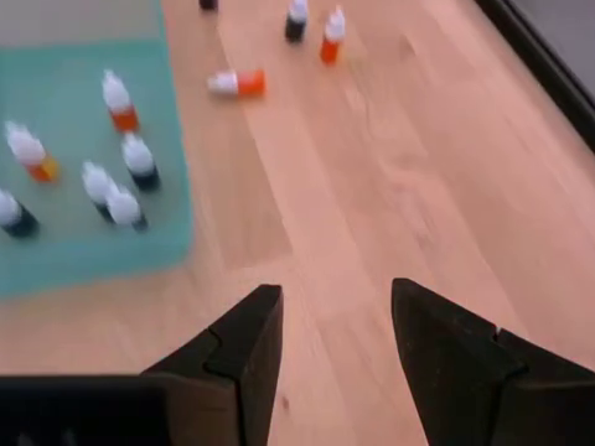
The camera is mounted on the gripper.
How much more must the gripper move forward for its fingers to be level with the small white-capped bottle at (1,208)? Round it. Roughly 5 in ahead of the tips.
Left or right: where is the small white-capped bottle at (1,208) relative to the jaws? Looks like left.
